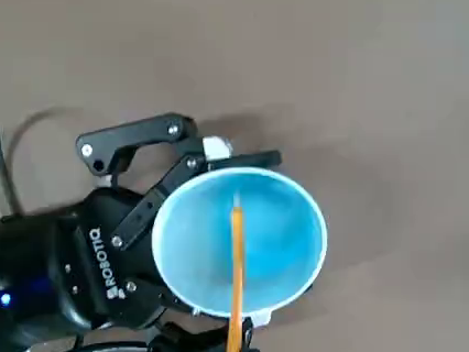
Query: Can the hand, opened 120 mm, get around the blue cup at (x=285, y=223)? Return a boolean.
Result: true
